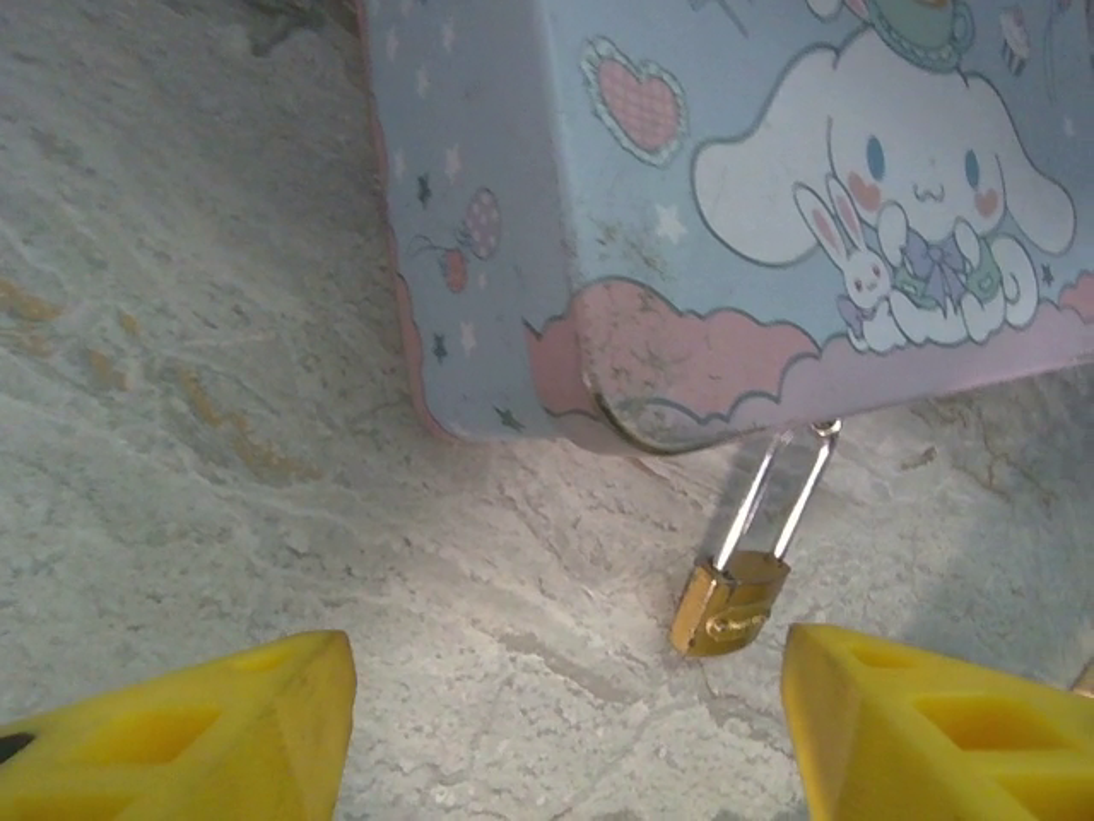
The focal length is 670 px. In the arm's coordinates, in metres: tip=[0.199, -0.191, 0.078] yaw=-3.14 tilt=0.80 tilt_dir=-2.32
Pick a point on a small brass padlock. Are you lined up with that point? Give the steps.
Small brass padlock: at (732, 599)
Where the gripper would land if lowered vertically: (385, 592)
Error right in the image ≈ 0.086 m
Error up in the image ≈ -0.006 m
Image right, in the arm's axes = (cos(yaw), sin(yaw)) = (cos(-3.14), sin(-3.14)) = (-1.000, -0.002)
Image up, in the arm's axes = (-sin(yaw), cos(yaw)) = (0.002, -1.000)
Move = error right × image right + error up × image up = 0.086 × (-1.000, -0.002) + (-0.006) × (0.002, -1.000) = (-0.086, 0.006) m
Target = tip + move = (0.199, -0.191) + (-0.086, 0.006) = (0.113, -0.185) m
Distance to move = √((-0.086)² + 0.006²) = 0.086 m
Lined up (within 0.02 m)? 0.086 ≥ 0.02, so no
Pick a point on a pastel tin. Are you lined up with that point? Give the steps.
Pastel tin: at (720, 189)
Where the gripper would land if lowered vertically: (385, 592)
Error right in the image ≈ 0.023 m
Error up in the image ≈ 0.070 m
Image right, in the arm's axes = (cos(yaw), sin(yaw)) = (cos(-3.14), sin(-3.14)) = (-1.000, -0.002)
Image up, in the arm's axes = (-sin(yaw), cos(yaw)) = (0.002, -1.000)
Move = error right × image right + error up × image up = 0.023 × (-1.000, -0.002) + 0.070 × (0.002, -1.000) = (-0.023, -0.070) m
Target = tip + move = (0.199, -0.191) + (-0.023, -0.070) = (0.176, -0.261) m
Distance to move = √((-0.023)² + (-0.070)²) = 0.074 m
Lined up (within 0.02 m)? 0.074 ≥ 0.02, so no
